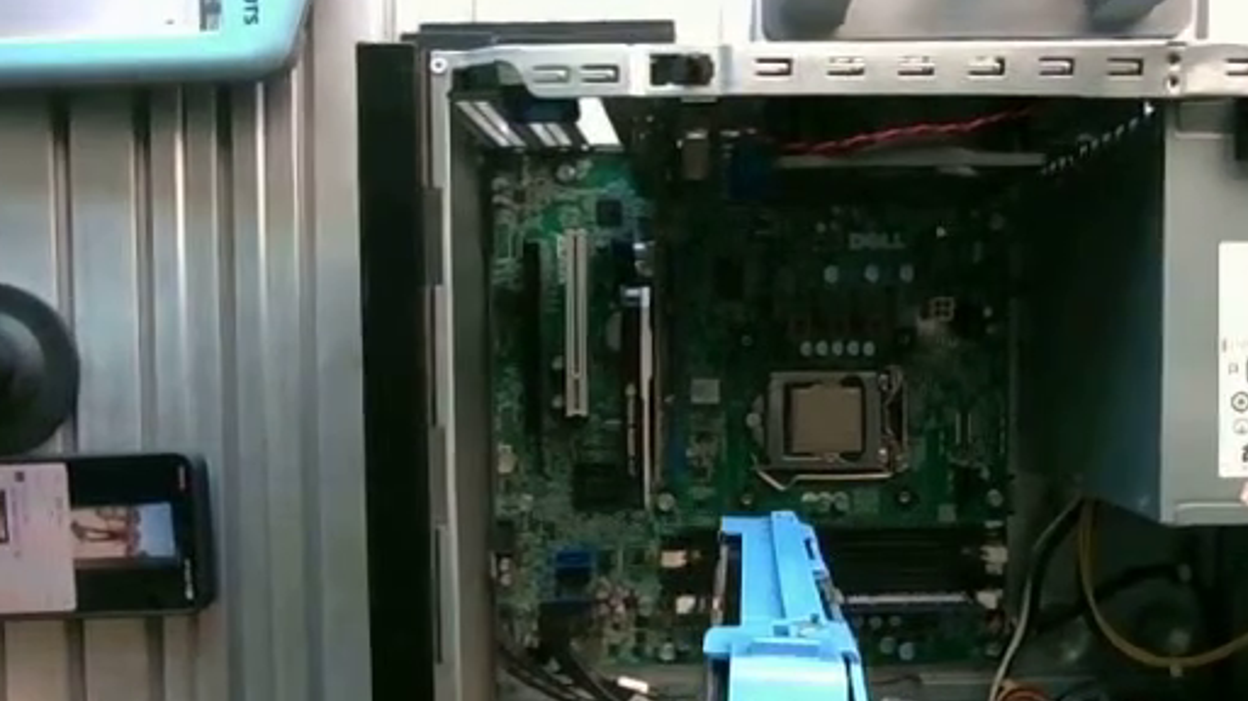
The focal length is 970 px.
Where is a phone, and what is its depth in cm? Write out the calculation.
Pixel: (76, 534)
Edge pixels: (75, 456), (80, 616)
Apparent size = √((80 − 75)² + (616 − 456)²) = 160 px
True size ≈ 7.8 cm
Distance from the camera = focal length × true size ÷ apparent size = 970 × 7.8 ÷ 160 = 47.3 cm
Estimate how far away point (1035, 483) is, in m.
0.47
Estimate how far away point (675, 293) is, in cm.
45.2
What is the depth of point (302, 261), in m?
0.47
